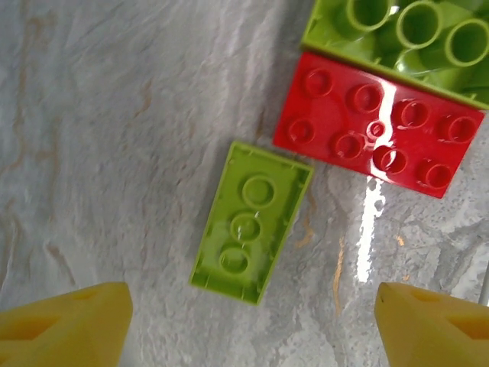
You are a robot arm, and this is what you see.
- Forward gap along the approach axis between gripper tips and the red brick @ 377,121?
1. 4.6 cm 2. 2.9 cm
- 2
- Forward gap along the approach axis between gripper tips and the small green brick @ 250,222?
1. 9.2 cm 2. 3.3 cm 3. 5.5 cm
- 2
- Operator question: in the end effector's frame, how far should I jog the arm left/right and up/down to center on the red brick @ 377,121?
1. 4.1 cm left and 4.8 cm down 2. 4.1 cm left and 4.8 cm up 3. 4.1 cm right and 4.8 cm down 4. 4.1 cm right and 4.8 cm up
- 4
